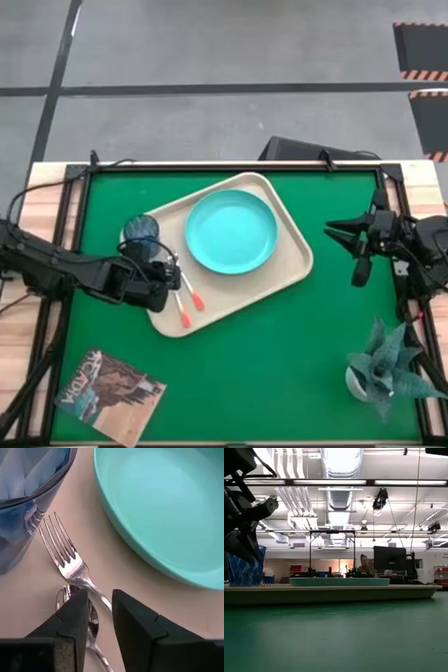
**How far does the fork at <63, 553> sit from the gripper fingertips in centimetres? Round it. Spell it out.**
eight centimetres

